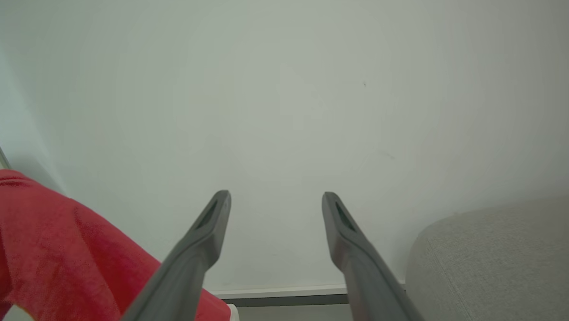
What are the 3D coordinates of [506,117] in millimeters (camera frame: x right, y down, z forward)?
(436, -85, 465)

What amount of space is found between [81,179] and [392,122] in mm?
950

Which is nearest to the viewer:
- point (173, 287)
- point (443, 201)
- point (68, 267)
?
point (173, 287)

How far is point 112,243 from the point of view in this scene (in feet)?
0.575

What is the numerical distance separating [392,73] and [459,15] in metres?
0.142

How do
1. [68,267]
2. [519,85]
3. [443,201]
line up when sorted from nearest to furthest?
[68,267], [519,85], [443,201]

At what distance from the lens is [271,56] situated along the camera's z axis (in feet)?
1.733

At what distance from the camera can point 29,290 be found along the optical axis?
0.436 feet

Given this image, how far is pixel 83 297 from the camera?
14.8 cm

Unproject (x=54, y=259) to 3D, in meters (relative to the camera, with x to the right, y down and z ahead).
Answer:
(-0.155, 0.065, 0.144)

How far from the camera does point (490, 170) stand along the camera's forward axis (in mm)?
497

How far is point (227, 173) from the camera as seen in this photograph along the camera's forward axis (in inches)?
24.88

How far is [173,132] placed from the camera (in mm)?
632

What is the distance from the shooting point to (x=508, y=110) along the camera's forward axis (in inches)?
18.17

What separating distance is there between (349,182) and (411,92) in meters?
0.229

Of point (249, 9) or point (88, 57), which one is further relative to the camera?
point (88, 57)

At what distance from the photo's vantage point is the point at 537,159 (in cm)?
47.1

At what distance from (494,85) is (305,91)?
364mm

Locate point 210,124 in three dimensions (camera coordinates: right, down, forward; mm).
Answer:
(-186, -89, 603)

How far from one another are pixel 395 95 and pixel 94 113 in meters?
0.792

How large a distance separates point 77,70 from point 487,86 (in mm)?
980

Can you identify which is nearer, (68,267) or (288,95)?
(68,267)

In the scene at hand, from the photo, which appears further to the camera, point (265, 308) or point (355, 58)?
point (265, 308)
